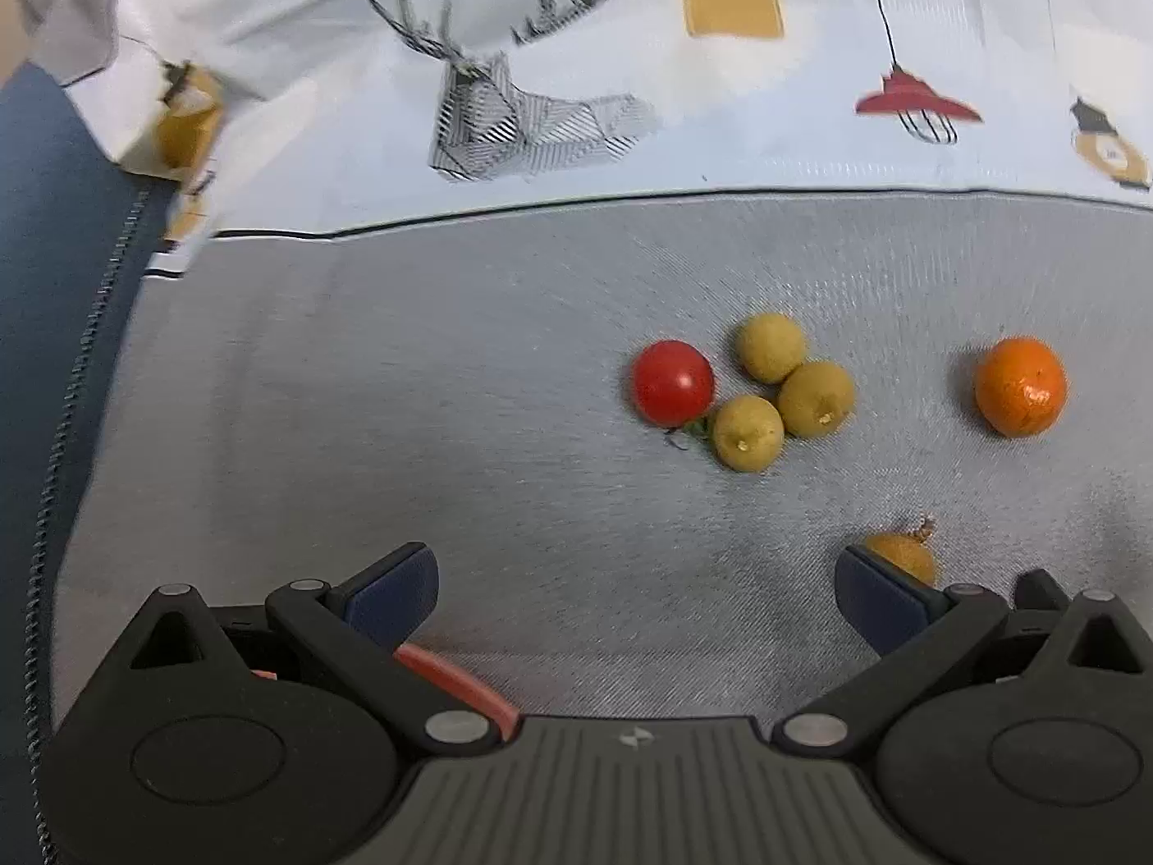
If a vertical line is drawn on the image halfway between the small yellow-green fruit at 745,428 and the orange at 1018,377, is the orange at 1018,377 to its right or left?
right
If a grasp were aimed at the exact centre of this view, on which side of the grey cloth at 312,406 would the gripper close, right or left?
right
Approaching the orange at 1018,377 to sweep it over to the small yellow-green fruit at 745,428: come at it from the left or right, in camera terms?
right
